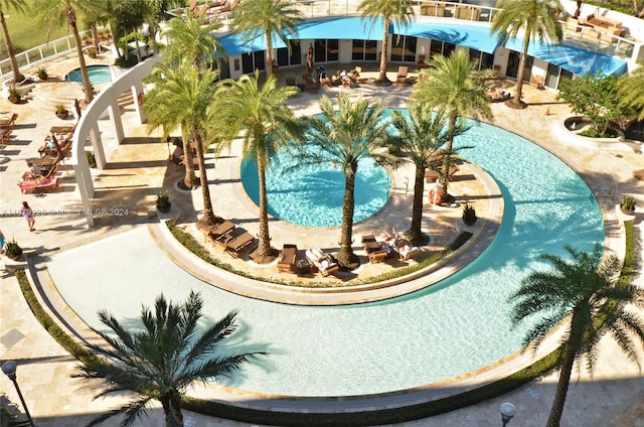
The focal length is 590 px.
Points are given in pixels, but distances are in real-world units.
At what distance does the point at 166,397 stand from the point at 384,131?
14639 mm

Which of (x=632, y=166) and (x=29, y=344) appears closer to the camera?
(x=29, y=344)

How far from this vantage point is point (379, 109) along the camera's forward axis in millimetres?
26109

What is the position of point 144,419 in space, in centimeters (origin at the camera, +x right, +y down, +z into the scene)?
(-642, 744, 2123)

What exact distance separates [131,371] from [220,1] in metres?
35.0

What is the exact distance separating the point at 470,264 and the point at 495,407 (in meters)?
8.52

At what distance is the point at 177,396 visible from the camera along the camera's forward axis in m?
17.9

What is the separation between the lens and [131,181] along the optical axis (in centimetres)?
3434

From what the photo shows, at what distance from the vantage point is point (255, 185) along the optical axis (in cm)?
3500

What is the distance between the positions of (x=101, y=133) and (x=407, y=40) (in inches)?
982

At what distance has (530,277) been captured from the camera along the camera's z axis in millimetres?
18859

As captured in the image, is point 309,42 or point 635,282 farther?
point 309,42

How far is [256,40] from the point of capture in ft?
144

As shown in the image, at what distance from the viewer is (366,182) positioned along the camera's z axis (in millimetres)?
35031

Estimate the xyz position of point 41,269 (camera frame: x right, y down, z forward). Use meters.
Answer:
(-13.57, 2.70, 28.42)

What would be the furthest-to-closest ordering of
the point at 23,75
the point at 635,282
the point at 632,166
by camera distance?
1. the point at 23,75
2. the point at 632,166
3. the point at 635,282

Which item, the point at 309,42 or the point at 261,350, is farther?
the point at 309,42

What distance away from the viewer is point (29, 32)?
221 ft

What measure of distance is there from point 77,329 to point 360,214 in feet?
50.0

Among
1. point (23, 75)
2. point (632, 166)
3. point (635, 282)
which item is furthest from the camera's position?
point (23, 75)

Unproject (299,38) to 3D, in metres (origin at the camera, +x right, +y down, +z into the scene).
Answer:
(-1.71, -13.18, 44.31)

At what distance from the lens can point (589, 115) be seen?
37.4 m

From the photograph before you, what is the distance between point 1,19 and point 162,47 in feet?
35.3
